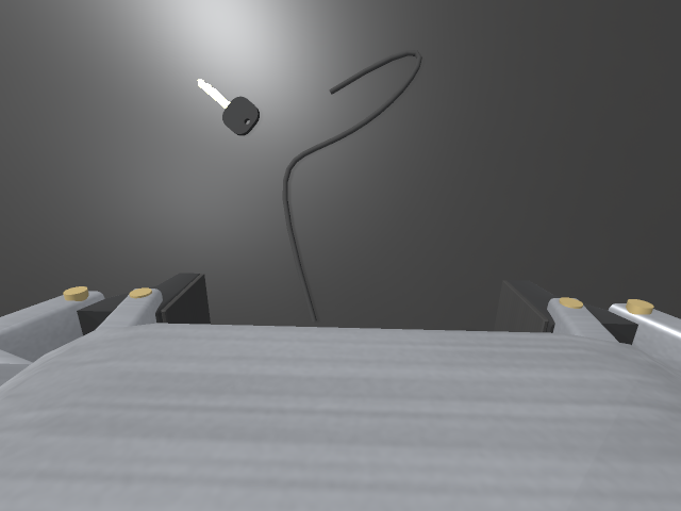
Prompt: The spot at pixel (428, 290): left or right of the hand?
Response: right

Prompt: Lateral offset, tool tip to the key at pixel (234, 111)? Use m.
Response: 0.079 m left

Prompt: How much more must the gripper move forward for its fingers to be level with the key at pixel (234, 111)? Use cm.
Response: 16.1 cm

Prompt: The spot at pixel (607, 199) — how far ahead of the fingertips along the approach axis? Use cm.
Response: 10.8 cm

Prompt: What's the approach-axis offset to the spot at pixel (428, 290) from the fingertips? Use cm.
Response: 10.4 cm

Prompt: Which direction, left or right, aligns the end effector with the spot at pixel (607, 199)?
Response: right

